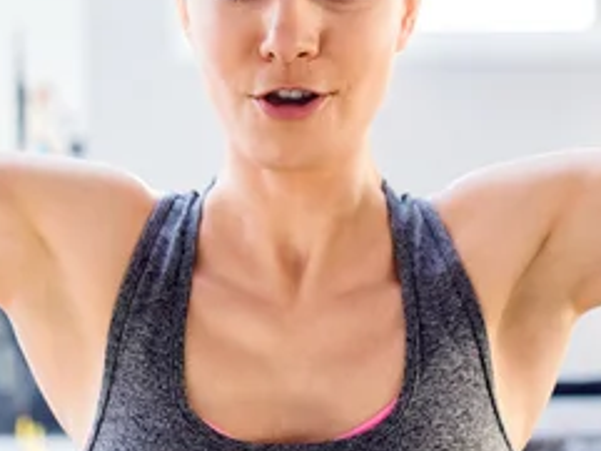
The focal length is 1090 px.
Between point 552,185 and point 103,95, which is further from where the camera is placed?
point 103,95

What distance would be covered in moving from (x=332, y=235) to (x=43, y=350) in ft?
0.81

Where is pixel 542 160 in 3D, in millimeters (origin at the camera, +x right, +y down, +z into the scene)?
(196, -53, 876)

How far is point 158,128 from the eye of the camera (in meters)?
4.33

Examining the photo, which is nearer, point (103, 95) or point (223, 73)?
point (223, 73)

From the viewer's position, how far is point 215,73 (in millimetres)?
756

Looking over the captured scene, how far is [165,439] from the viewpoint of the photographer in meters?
0.78

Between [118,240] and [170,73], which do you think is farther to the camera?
[170,73]

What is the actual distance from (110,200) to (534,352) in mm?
358

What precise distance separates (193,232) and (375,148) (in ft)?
11.5

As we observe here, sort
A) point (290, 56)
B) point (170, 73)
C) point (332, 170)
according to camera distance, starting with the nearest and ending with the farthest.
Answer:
point (290, 56) → point (332, 170) → point (170, 73)

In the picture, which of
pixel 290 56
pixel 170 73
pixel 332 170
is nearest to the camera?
pixel 290 56

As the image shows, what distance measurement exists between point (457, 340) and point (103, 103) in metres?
3.68

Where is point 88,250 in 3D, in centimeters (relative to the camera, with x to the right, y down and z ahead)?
(-16, 2, 85)

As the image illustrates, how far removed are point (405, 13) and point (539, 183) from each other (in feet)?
0.56

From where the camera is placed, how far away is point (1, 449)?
456 centimetres

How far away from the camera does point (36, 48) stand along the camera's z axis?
4886 mm

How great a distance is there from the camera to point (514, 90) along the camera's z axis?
436 cm

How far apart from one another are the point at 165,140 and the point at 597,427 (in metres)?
1.97

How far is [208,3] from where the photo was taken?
2.46ft

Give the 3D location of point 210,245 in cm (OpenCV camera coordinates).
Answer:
(-7, 2, 87)

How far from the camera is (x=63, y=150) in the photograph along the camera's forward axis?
15.4ft

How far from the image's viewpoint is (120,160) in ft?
14.3
